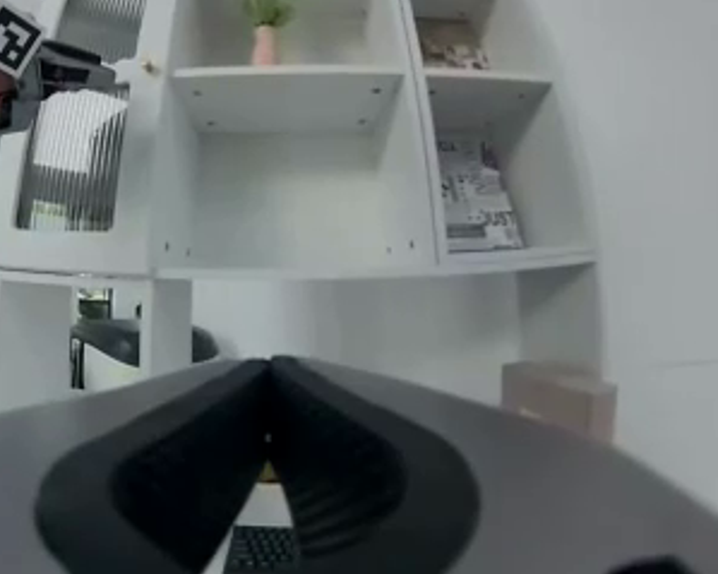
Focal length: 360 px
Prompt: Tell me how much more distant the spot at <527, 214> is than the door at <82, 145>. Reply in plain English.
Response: The spot at <527, 214> is more remote from the camera than the door at <82, 145> by 298 millimeters.

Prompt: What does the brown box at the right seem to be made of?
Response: Cardboard

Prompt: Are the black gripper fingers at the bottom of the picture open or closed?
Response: The gripper looks closed, with its fingertips meeting.

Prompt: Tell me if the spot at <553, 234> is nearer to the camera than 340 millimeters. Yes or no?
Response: no

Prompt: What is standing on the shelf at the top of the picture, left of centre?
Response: A pink vase with green leaves

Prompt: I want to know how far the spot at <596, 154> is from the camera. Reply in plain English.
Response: The distance between the camera and the spot at <596, 154> comes out to 567 millimeters.

